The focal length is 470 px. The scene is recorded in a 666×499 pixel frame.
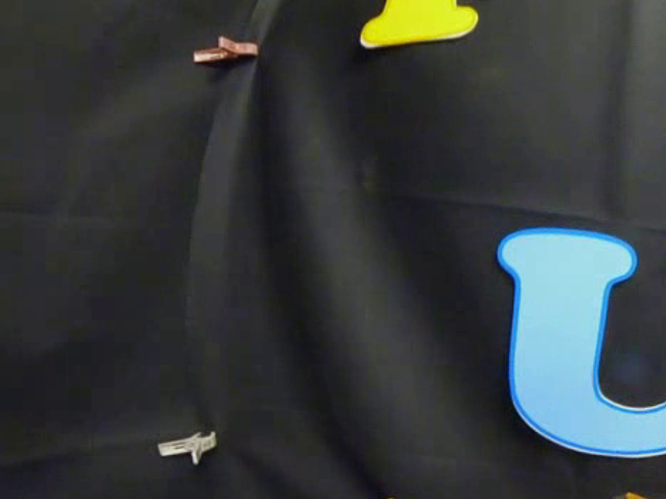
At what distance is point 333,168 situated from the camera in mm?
639

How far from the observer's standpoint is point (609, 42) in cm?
45.3

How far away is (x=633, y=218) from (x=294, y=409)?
55.8 centimetres

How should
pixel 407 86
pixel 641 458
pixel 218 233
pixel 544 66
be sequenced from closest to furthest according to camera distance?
1. pixel 641 458
2. pixel 544 66
3. pixel 407 86
4. pixel 218 233

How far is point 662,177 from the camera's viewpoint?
0.407 meters

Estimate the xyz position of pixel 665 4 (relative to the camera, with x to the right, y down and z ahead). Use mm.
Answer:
(390, -402, 412)

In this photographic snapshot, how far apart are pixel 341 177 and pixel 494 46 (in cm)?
29.3

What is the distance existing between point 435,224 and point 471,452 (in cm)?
33.4

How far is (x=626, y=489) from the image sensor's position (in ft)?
1.266

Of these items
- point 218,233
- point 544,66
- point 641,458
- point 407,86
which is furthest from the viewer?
point 218,233

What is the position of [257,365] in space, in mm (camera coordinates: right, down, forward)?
(-126, 196, 689)

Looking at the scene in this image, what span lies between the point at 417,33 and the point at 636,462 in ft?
2.378

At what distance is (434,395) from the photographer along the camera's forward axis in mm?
537

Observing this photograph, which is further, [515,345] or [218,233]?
[218,233]

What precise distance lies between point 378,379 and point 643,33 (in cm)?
63.0

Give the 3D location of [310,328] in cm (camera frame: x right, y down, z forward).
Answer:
(-3.5, 12.4, 64.1)

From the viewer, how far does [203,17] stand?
68.4 centimetres

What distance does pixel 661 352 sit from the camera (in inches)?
15.39

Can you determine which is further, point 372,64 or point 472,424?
point 372,64

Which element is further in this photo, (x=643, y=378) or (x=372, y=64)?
(x=372, y=64)

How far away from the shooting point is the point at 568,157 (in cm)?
47.3

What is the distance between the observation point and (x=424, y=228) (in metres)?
0.570

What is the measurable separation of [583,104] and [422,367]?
1.395 feet
